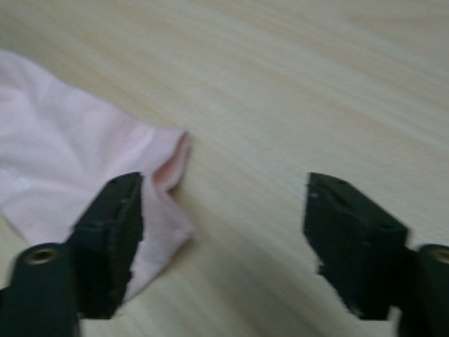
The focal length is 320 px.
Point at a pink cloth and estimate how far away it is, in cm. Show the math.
Position in the image: (40, 142)
Edges: (17, 228), (92, 97)
Apparent size = √((92 − 17)² + (228 − 97)²) = 151 px
Actual size ≈ 7.6 cm
Depth = focal length × actual size / apparent size = 320 × 7.6 / 151 = 16.1 cm
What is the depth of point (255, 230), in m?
0.13
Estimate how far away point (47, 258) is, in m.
0.07
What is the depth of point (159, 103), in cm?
17.2
